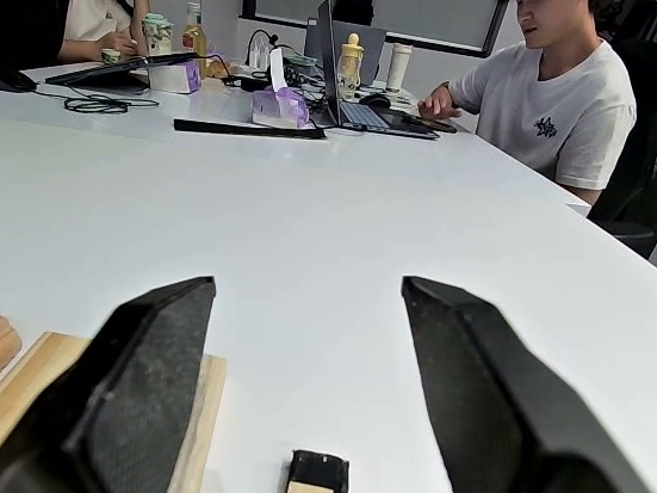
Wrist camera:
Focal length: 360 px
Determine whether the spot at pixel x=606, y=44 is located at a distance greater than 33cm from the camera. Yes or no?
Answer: yes
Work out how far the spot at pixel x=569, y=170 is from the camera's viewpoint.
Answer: It's about 82.0cm away.
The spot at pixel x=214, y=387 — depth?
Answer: Depth: 16.2cm.
